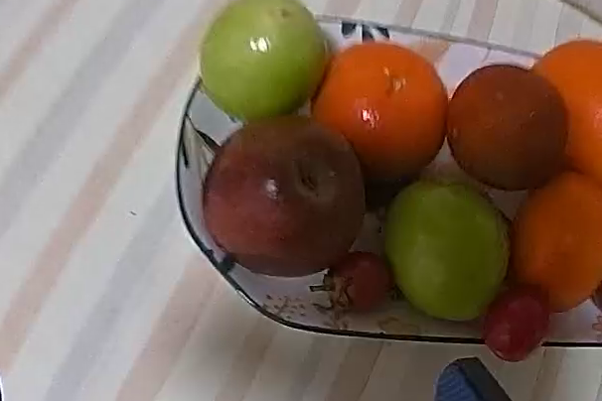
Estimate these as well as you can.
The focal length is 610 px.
In this gripper camera view, is the red apple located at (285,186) too wide to fit between fingers that open to 1 in? True or false?
true

From the oval floral plate located at (296,302), in which camera directions and by how much does the red apple located at (285,186) lie? Left/right, up/down, forward/back please. Give it in inches. Count right and up and forward as positive.
(0, 2, -1)

